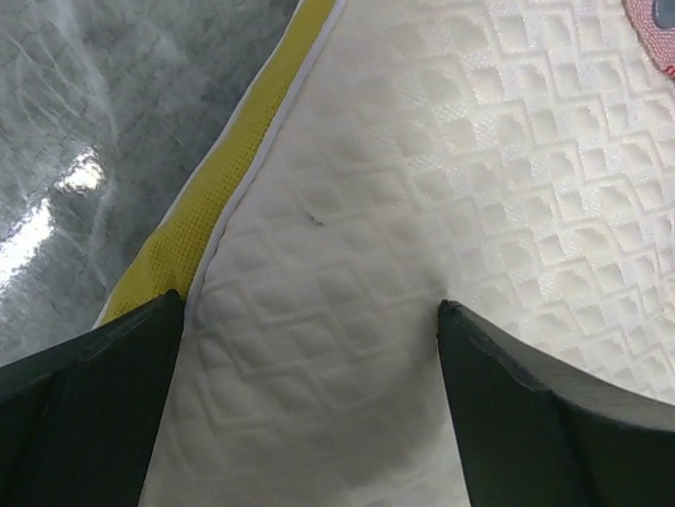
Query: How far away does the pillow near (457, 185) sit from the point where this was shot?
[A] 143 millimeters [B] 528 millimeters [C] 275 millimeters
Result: [A]
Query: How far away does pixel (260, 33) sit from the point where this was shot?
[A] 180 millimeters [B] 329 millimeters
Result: [A]
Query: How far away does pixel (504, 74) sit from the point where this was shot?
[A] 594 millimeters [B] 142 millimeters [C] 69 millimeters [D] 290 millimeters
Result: [B]
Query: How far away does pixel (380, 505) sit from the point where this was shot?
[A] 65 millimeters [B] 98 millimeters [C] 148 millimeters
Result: [C]
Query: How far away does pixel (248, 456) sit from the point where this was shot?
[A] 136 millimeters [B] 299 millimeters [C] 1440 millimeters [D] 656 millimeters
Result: [A]
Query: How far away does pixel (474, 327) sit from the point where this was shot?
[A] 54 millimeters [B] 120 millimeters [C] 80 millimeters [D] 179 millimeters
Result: [B]
